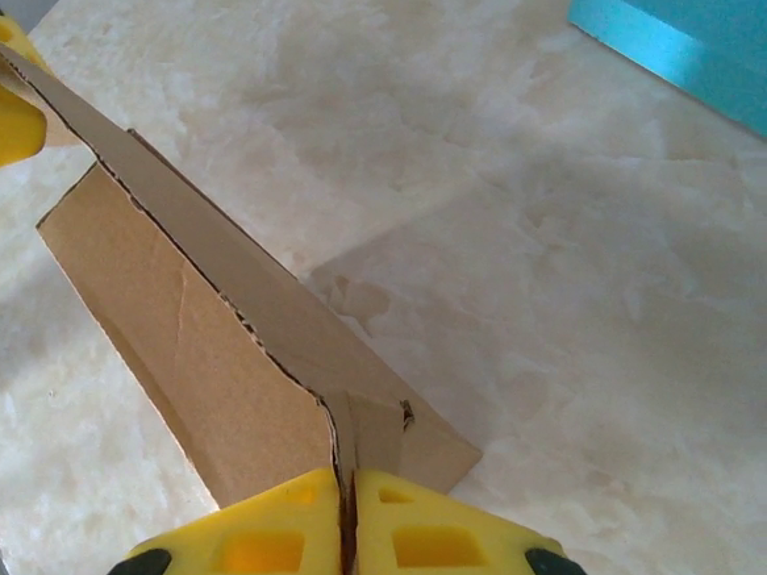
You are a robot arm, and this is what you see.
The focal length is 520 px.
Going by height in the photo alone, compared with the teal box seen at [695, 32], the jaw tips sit lower.
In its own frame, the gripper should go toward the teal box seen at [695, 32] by 175mm right and 82mm up.
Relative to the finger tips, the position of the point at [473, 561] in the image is lower.
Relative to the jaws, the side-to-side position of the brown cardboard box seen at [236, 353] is 31mm left.
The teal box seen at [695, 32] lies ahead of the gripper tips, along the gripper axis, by 220mm.
